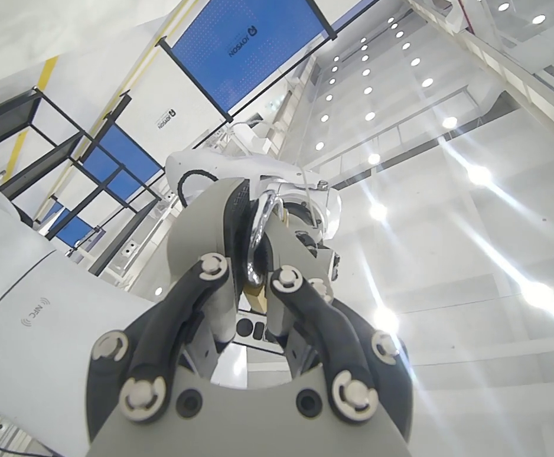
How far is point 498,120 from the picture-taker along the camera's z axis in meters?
7.996

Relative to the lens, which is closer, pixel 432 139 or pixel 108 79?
pixel 108 79

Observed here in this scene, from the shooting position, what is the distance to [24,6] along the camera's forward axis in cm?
18.5

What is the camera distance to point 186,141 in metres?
4.039

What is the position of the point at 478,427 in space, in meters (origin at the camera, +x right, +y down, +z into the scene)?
(3.892, 3.851, 5.608)

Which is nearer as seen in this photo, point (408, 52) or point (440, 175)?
point (440, 175)

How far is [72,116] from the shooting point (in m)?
2.731

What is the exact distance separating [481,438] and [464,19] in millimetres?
11195

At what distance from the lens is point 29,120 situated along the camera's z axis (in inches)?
72.18

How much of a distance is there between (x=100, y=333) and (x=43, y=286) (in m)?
0.101

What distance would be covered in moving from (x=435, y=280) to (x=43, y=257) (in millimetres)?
8720

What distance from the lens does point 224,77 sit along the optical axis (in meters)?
3.073

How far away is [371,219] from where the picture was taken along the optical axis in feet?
30.207

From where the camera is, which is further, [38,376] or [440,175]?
[440,175]

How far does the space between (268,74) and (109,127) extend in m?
2.739

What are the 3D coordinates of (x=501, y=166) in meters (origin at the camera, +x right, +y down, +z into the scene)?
(6.008, -1.644, 7.621)

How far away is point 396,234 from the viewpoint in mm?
8684

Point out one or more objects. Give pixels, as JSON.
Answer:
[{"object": "lock", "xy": [256, 293]}, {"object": "silver shackle", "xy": [257, 231]}]
